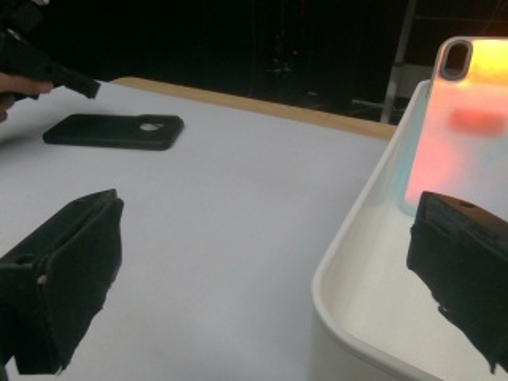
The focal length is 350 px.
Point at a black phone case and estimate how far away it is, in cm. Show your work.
Position in the image: (92, 130)
Edges: (46, 132), (180, 132)
Size in the image = 180 - 46 = 134 px
Real size ≈ 16.8 cm
Distance from the camera = focal length × real size / size in the image = 350 × 16.8 / 134 = 43.9 cm
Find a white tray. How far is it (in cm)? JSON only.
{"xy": [384, 337], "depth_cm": 19.7}
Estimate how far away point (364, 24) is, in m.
1.496
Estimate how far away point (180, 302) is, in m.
0.223
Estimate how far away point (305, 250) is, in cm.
25.8
